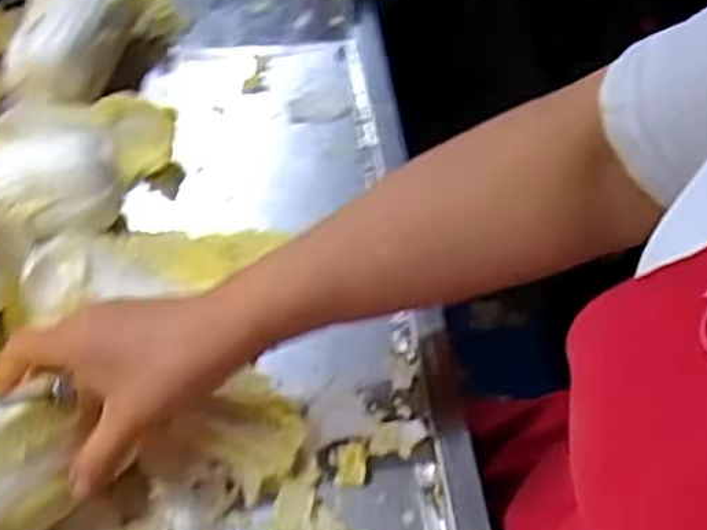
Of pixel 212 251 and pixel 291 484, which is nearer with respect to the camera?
pixel 291 484

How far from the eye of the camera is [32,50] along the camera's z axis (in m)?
0.57

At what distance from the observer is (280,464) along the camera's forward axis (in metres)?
0.47

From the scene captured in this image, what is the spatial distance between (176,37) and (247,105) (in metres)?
0.09

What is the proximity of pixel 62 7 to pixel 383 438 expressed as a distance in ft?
1.17

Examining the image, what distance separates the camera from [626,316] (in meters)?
0.29

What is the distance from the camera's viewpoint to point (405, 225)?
0.41m

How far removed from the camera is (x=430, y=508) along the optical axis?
478 mm

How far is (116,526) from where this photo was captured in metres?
0.46

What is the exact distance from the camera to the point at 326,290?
0.42 meters

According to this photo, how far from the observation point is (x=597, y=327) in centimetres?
29.7

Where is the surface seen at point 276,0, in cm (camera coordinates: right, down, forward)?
(-6.1, -19.8, 67.5)

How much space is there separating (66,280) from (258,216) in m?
0.13

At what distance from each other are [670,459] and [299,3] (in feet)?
1.67

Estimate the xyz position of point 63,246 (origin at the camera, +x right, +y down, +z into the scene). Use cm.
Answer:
(-17.3, -1.1, 50.7)

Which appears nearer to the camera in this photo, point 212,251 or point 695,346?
point 695,346

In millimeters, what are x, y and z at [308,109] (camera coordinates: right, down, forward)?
(-35, -108, 628)

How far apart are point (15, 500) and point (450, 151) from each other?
26.8 cm

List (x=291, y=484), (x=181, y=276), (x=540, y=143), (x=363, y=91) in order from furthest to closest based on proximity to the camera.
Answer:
(x=363, y=91)
(x=181, y=276)
(x=291, y=484)
(x=540, y=143)

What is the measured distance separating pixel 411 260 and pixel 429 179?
3.8 centimetres

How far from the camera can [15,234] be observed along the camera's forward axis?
1.660 ft

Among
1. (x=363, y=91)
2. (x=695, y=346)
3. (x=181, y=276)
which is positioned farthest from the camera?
(x=363, y=91)
